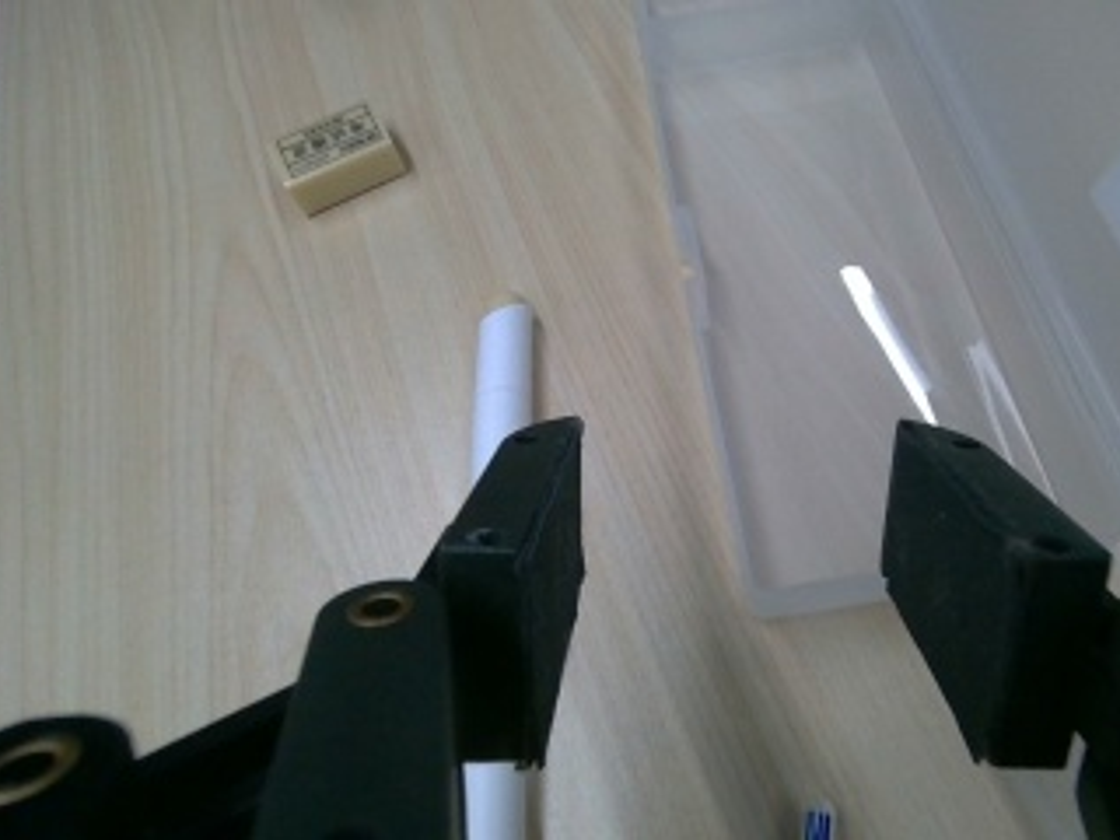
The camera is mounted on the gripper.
The small eraser at column 334, row 159 measures 31 mm across.
In camera coordinates, the small eraser at column 334, row 159 has a depth of 211 mm.
